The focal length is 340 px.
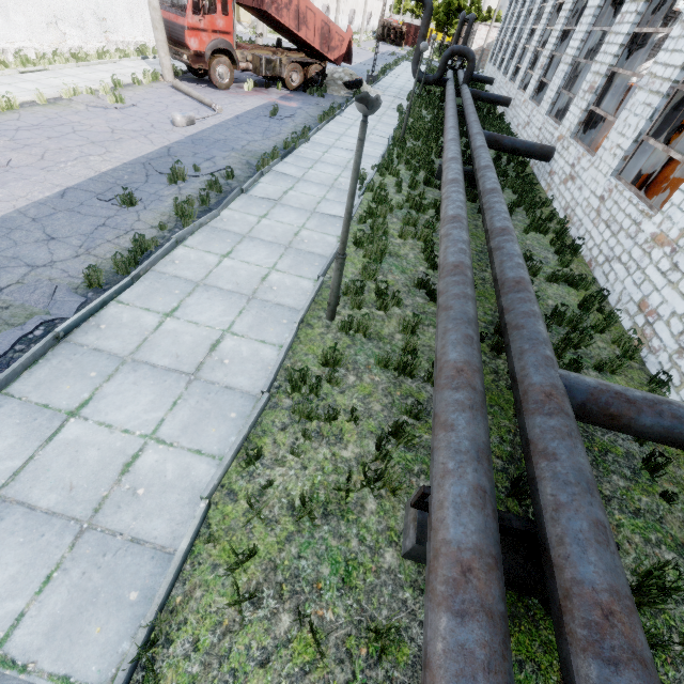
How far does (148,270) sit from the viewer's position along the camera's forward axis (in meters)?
6.33

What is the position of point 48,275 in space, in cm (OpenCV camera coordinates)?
(-502, -114, 585)

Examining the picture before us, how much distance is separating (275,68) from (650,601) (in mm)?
23279

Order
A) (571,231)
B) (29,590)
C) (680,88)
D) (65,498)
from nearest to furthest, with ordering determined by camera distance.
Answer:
(29,590)
(65,498)
(680,88)
(571,231)

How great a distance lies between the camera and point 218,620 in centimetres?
306

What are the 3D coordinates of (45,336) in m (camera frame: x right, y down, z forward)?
(-4.29, -0.09, 4.95)

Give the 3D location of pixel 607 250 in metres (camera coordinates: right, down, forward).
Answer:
(6.80, -2.34, 8.76)

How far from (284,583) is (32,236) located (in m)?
7.60

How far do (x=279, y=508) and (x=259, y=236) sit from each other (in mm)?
5960

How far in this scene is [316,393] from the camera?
4.87 m

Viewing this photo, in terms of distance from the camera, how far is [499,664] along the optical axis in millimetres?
2154

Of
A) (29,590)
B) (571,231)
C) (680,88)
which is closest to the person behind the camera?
(29,590)

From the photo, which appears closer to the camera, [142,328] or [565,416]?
[565,416]

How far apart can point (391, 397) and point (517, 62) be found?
31312 millimetres

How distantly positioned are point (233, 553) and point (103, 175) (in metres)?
9.76

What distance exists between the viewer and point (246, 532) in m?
3.58

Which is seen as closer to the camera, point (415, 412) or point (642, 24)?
point (415, 412)

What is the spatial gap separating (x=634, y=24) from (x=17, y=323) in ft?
58.0

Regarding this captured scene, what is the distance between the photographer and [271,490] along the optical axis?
3926 mm

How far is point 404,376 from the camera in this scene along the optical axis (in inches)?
214

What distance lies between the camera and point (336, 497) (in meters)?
3.98

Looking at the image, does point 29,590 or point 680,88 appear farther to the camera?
point 680,88

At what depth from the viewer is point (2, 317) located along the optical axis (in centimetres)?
506
